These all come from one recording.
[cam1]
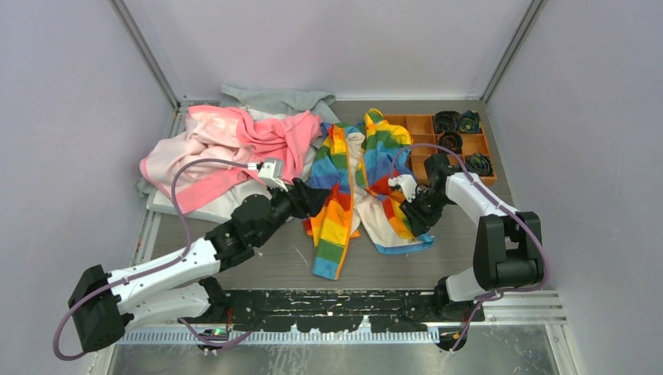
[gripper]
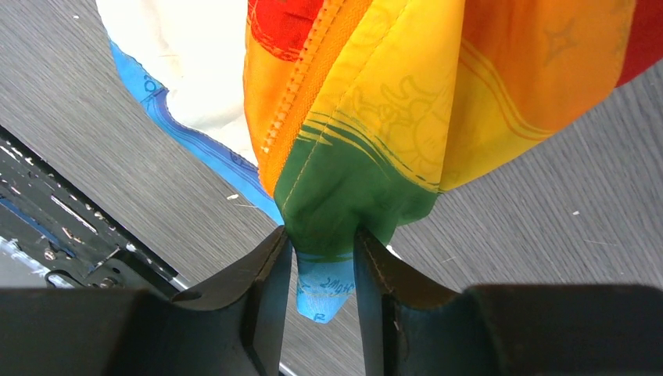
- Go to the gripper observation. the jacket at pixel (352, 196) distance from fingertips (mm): 39
